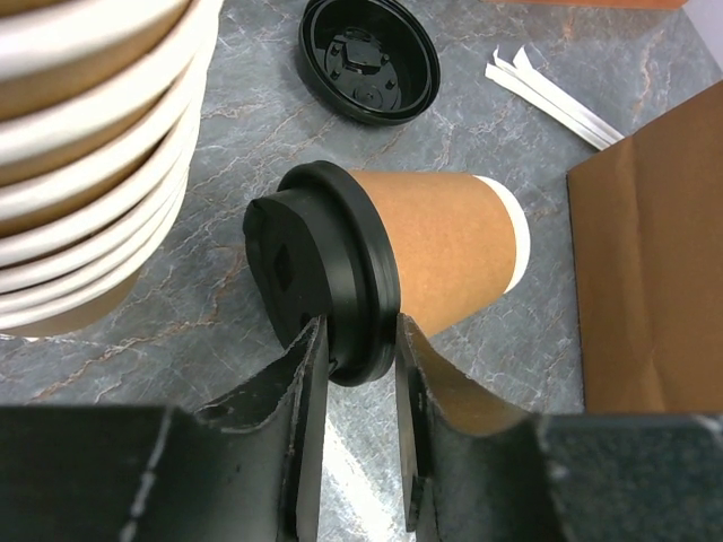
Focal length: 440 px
**Question:** Distance of pixel <341, 198> from the lens?
(A) 102 millimetres
(B) 209 millimetres
(C) 72 millimetres
(D) 146 millimetres
**Answer:** (D) 146 millimetres

**Question:** What's nearer the camera in this picture, the lid near <339, 271> or pixel <92, 366>?
(A) pixel <92, 366>
(B) the lid near <339, 271>
**Answer:** (B) the lid near <339, 271>

**Question:** Checking: how far is the lid near <339, 271> from pixel <92, 366>?
(A) 32 millimetres
(B) 112 millimetres
(C) 60 millimetres
(D) 17 millimetres
**Answer:** (B) 112 millimetres

